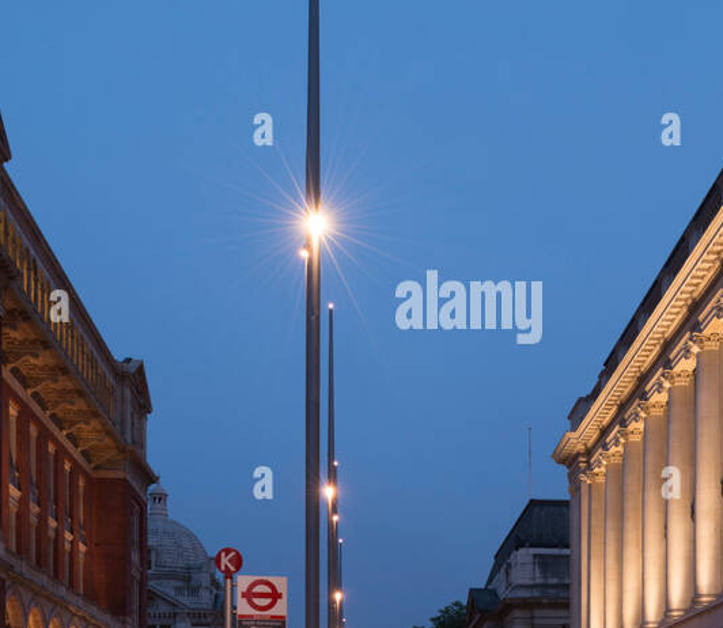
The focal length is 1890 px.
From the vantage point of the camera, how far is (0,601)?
255 ft

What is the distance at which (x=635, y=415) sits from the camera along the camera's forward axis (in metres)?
73.5

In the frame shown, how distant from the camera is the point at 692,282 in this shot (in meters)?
59.4

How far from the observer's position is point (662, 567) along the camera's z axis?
68176 mm

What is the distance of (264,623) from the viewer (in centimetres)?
2178

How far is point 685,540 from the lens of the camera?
63461 mm

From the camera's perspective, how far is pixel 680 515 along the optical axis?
63621 millimetres

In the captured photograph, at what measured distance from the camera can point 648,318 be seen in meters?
66.9

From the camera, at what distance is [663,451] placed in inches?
2704

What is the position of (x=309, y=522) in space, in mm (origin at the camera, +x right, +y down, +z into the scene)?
(-914, 3669, 33229)
